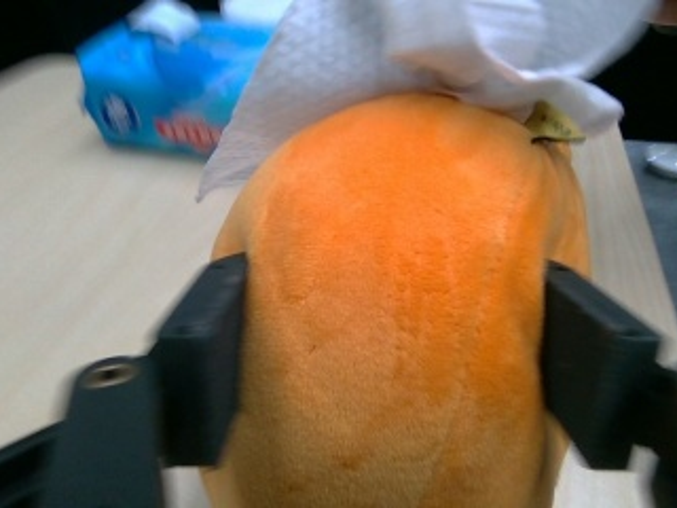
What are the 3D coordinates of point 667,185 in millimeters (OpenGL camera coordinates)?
(984, 206, -1353)

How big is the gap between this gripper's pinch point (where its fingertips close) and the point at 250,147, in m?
0.054

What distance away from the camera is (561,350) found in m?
0.079

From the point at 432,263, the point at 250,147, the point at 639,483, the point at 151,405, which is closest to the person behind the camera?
the point at 151,405

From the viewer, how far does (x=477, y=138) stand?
9.4 centimetres

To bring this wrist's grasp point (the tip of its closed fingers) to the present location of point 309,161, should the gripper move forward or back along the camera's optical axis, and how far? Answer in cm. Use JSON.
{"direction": "back", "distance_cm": 2.1}

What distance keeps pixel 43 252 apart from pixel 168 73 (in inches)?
5.52

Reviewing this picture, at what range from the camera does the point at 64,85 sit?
474 millimetres

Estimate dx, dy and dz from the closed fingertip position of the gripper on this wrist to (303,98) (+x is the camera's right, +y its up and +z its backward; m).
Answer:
(-0.019, 0.046, -0.001)

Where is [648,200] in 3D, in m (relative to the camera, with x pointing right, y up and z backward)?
(0.895, 0.156, -1.308)

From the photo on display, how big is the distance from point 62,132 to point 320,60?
36.7 centimetres

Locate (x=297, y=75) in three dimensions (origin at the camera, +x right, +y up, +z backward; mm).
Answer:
(-10, 45, -117)

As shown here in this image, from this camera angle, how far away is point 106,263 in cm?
26.5

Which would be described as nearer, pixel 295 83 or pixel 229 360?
pixel 229 360

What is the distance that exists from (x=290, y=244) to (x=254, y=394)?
0.091 feet

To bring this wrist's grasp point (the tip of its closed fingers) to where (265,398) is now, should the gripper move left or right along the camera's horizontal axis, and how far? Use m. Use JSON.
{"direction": "left", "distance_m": 0.023}

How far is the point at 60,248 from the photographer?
277 mm

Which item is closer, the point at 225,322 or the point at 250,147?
the point at 225,322

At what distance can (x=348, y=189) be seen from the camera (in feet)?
0.286

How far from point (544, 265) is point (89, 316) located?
8.85 inches

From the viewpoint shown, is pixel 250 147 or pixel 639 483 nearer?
pixel 250 147

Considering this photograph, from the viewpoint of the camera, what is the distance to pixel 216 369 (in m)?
0.070

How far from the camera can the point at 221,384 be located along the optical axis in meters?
0.073

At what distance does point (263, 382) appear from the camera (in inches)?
3.19

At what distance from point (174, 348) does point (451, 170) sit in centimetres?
5.8

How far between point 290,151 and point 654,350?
2.88 inches

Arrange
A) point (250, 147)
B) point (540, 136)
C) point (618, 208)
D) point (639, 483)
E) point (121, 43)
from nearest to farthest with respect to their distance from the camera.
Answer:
point (540, 136)
point (250, 147)
point (639, 483)
point (618, 208)
point (121, 43)
